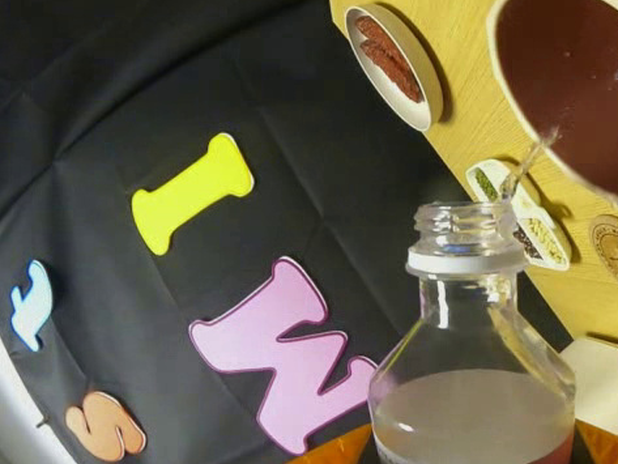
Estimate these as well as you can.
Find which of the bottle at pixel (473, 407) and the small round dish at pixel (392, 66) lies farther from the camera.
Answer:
The small round dish is further.
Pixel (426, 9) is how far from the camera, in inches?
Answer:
Estimated at 15.3in.
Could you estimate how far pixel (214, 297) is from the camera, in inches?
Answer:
I'd say 33.5in.
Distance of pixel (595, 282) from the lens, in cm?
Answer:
Its depth is about 41.5cm.
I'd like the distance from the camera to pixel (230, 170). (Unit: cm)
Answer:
Approximately 89.0cm.
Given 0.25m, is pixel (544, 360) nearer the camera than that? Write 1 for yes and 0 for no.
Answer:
1
